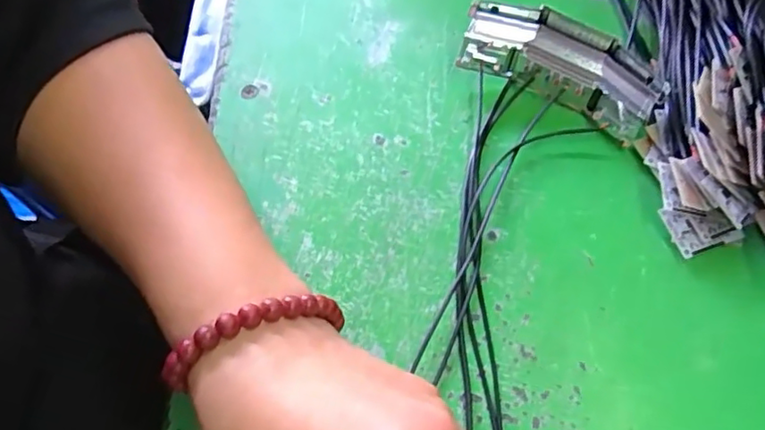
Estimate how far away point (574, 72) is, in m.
0.293
